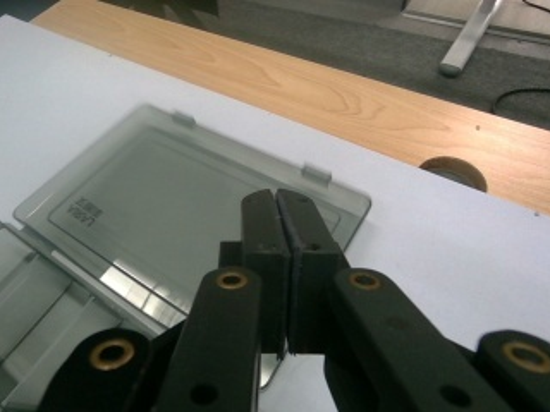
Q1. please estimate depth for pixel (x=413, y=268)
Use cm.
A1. 23.8 centimeters.

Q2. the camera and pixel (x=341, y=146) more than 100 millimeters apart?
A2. Yes.

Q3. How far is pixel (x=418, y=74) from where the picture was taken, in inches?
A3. 50.6 inches.

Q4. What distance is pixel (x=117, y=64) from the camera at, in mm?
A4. 372 millimeters.

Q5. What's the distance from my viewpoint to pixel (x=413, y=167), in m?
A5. 0.280 meters.

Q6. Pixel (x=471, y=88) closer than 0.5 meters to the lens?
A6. No.

